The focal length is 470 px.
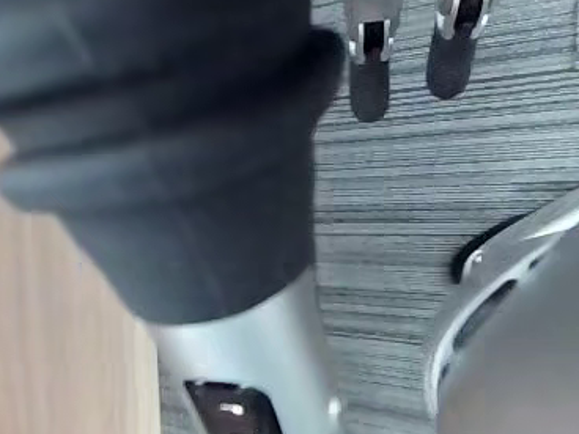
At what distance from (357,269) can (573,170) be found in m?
0.26

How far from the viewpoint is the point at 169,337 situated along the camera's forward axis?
0.06 m

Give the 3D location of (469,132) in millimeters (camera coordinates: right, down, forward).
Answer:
(203, -94, 552)

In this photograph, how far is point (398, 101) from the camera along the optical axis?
1.913 ft

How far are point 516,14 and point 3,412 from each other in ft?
3.16

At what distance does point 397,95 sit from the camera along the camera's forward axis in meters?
0.58

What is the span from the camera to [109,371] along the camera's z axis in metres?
0.70

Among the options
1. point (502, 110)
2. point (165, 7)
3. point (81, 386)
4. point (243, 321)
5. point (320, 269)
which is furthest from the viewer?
point (81, 386)

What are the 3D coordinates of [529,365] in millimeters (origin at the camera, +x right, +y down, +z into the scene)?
(49, 30, 96)

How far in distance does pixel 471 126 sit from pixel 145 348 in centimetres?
55.5

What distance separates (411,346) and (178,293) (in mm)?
571

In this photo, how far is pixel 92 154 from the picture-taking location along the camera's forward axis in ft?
0.15

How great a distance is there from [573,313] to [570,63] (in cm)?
50.6

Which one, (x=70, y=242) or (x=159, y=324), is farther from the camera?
(x=70, y=242)

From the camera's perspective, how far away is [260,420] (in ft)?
0.23

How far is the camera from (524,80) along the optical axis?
530 mm

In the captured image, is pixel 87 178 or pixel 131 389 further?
pixel 131 389

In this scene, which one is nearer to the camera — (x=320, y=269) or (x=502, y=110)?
(x=502, y=110)

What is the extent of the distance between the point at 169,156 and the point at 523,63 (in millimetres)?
572

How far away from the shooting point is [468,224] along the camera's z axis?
0.55 m

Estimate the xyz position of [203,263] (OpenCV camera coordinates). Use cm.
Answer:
(-1.0, 0.5, 5.3)

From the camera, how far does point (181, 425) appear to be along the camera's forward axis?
723 mm

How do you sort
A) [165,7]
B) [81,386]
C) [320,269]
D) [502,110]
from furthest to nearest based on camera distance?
1. [81,386]
2. [320,269]
3. [502,110]
4. [165,7]
